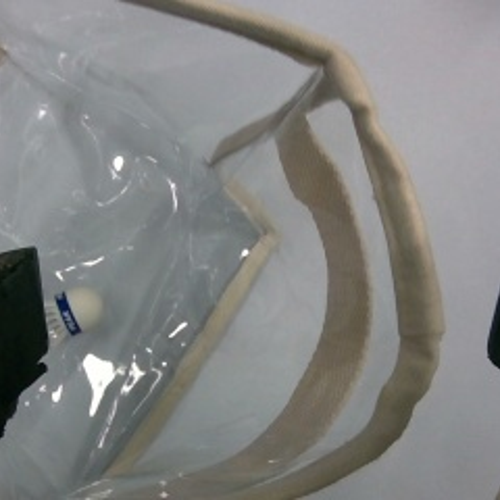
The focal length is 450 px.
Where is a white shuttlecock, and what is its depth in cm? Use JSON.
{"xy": [73, 311], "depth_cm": 28.3}
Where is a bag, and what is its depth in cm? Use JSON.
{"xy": [119, 134], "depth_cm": 31.0}
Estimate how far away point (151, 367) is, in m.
0.272
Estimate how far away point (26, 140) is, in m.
0.309
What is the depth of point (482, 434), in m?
0.268
